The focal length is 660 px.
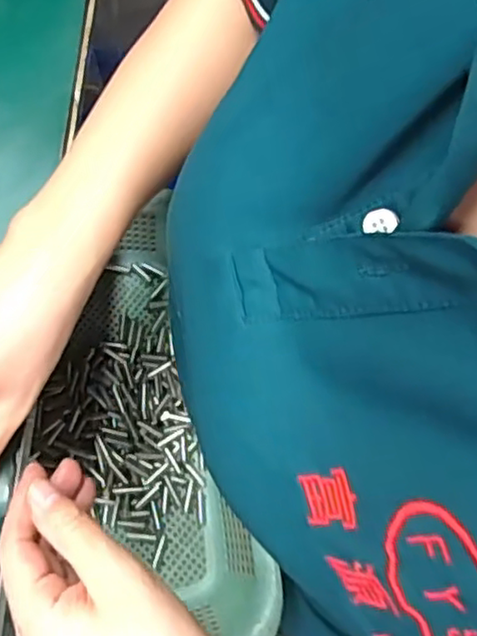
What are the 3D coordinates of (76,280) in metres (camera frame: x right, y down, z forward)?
(-0.077, -0.018, 0.302)

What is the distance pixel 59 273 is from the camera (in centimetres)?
29.8

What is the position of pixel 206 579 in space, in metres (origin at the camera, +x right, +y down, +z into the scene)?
(-0.026, 0.167, 0.456)

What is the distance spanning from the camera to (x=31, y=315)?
29.2cm

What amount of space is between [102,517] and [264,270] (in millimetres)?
290

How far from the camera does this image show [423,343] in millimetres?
204

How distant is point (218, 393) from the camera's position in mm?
257

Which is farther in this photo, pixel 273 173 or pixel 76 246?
pixel 76 246

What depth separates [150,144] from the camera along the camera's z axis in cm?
31.0

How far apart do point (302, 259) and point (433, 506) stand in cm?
7.9

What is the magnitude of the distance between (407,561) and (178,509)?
285 millimetres

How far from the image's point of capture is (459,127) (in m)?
0.18

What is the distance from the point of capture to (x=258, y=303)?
239 millimetres

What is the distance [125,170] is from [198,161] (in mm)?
55

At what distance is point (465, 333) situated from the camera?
7.71 inches

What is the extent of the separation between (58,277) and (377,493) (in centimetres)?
16.5

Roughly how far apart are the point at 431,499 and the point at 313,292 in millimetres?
67

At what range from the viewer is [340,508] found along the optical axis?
219 millimetres

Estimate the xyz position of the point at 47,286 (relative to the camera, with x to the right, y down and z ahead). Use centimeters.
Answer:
(-9.0, -1.5, 29.6)

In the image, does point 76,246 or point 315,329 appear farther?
point 76,246
